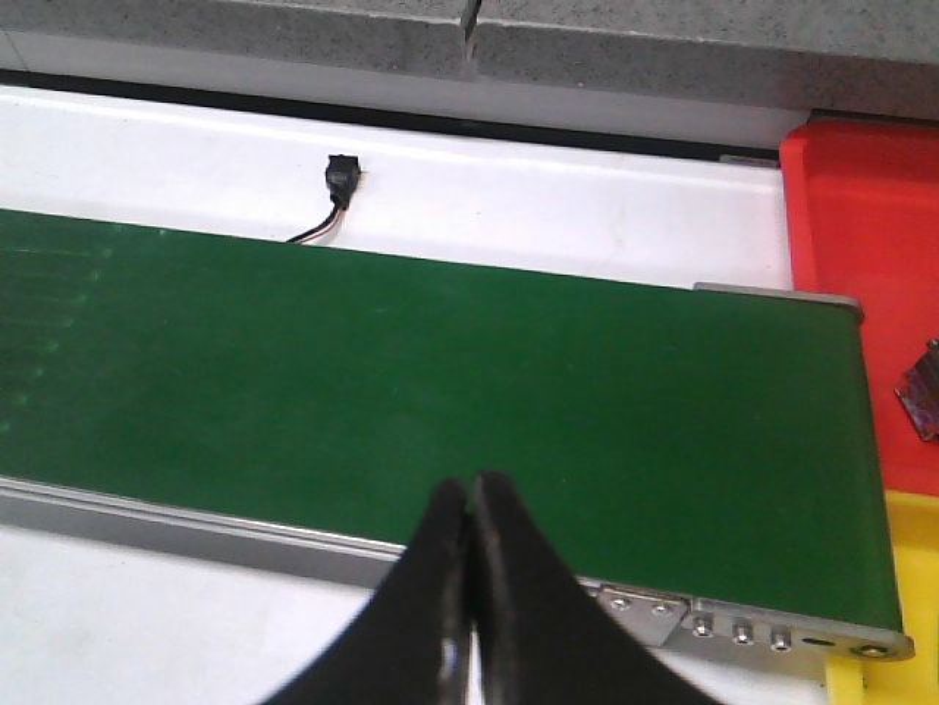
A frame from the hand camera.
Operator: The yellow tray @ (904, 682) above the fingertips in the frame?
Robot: no
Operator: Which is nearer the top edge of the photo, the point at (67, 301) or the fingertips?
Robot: the point at (67, 301)
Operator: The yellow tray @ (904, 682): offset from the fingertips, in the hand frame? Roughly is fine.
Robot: 187 millimetres right, then 181 millimetres down, then 147 millimetres forward
